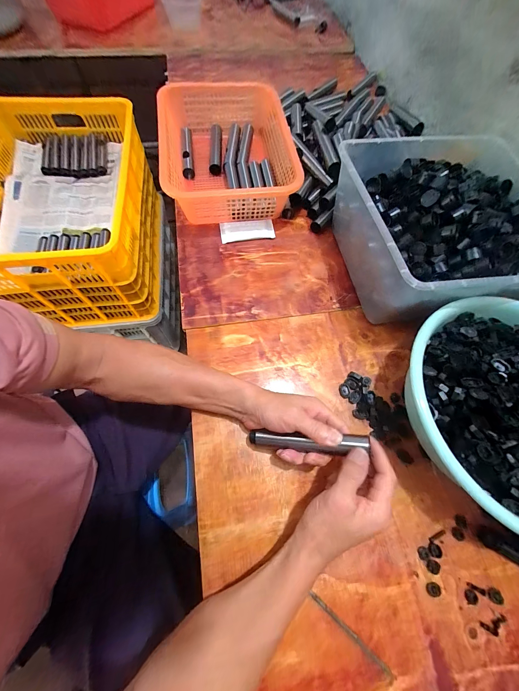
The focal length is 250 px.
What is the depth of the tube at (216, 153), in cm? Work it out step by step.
Endpoints: (217, 124), (215, 176)
Real span: about 12.0 cm
Span in pixels = sqrt((217 - 215)^2 + (176 - 124)^2) = 52 px
Depth = focal length * real span / span in pixels = 250 * 12.0 / 52 = 57.7 cm
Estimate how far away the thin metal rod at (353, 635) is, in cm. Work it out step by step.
Endpoints: (312, 591), (393, 679)
Real span: about 13.7 cm
Span in pixels = sqrt((393 - 312)^2 + (679 - 591)^2) = 120 px
Depth = focal length * real span / span in pixels = 250 * 13.7 / 120 = 28.5 cm
